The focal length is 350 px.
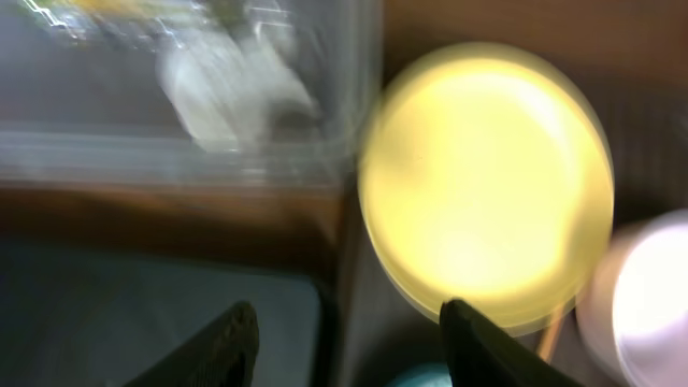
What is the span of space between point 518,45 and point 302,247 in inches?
9.05

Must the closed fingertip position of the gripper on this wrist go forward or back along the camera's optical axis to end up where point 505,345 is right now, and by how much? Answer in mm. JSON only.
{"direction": "back", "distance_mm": 29}

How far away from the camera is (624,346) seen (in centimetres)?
25.7

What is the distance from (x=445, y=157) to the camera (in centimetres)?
25.2

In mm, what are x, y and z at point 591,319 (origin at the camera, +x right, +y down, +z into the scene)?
(168, 85, 236)

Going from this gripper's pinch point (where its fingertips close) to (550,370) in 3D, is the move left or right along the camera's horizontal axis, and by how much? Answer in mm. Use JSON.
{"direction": "right", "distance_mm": 35}

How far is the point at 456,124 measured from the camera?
0.255 meters

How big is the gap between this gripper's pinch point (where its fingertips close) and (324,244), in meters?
0.149

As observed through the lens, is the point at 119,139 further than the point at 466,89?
No

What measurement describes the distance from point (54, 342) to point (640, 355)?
399 millimetres

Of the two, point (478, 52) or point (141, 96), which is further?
point (478, 52)

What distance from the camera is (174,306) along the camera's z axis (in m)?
0.225

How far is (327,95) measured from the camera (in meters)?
0.247

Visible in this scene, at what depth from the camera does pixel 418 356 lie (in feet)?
0.796

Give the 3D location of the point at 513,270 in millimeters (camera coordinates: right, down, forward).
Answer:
(121, 55, 252)

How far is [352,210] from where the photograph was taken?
0.246 metres

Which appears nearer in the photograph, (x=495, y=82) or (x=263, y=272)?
(x=263, y=272)

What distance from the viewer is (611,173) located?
0.252 m

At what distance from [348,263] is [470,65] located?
0.168 m

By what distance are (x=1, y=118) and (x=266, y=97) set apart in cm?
16.9

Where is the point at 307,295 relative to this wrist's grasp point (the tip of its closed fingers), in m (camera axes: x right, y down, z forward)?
(-0.025, 0.034, 0.142)

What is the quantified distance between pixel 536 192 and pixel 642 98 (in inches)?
5.03

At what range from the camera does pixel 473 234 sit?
252 millimetres

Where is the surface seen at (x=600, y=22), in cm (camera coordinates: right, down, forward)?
(21.1, -14.4, 28.7)

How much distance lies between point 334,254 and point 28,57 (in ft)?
0.790
